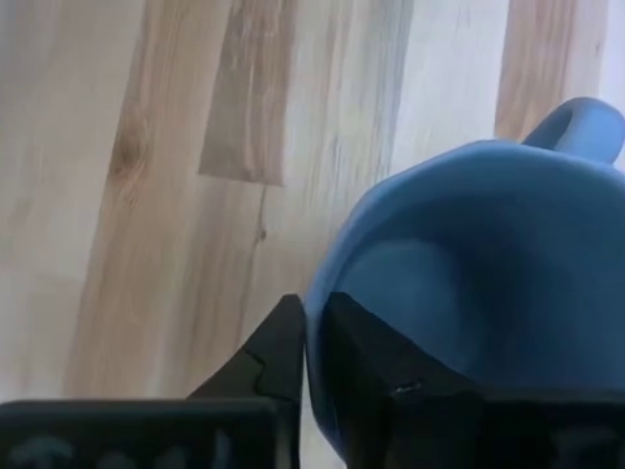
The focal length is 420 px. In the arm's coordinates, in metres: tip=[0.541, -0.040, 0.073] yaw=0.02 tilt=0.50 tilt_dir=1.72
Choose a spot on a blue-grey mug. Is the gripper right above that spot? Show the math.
Blue-grey mug: at (487, 279)
Where the gripper would land: (303, 302)
Gap right in the picture ≈ 0.062 m
Gap up in the picture ≈ 0.009 m
Picture right, in the arm's axes = (cos(yaw), sin(yaw)) = (cos(0.02), sin(0.02)) = (1.000, 0.020)
Picture up, in the arm's axes = (-sin(yaw), cos(yaw)) = (-0.020, 1.000)
Move = gap right × picture right + gap up × picture up = 0.062 × (1.000, 0.020) + 0.009 × (-0.020, 1.000) = (0.062, 0.010) m
New position = tip + move = (0.541, -0.040) + (0.062, 0.010) = (0.603, -0.030) m
Length of the move = √(0.062² + 0.010²) = 0.063 m
Lined up (within 0.02 m)? 0.063 ≥ 0.02, so no
